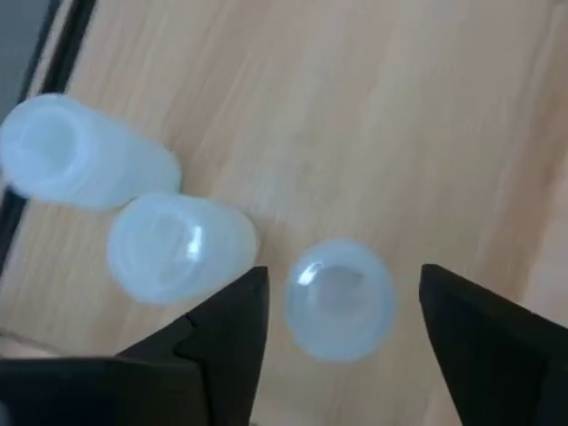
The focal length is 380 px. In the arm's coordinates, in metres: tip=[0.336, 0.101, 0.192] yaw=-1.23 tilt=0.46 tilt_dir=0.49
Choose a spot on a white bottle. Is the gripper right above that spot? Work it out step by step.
White bottle: at (77, 161)
Spot straight below the gripper: (344, 284)
Gap right in the image: about -0.077 m
Gap up in the image: about 0.036 m
Image right, in the arm's axes = (cos(yaw), sin(yaw)) = (cos(-1.23), sin(-1.23)) = (0.334, -0.942)
Image up, in the arm's axes = (-sin(yaw), cos(yaw)) = (0.942, 0.334)
Move = gap right * image right + gap up * image up = -0.077 * (0.334, -0.942) + 0.036 * (0.942, 0.334) = (0.008, 0.085) m
Target = tip + move = (0.336, 0.101) + (0.008, 0.085) = (0.344, 0.186) m
Distance to move = sqrt(0.008^2 + 0.085^2) = 0.085 m
Lined up (within 0.02 m)? 0.085 >= 0.02, so no
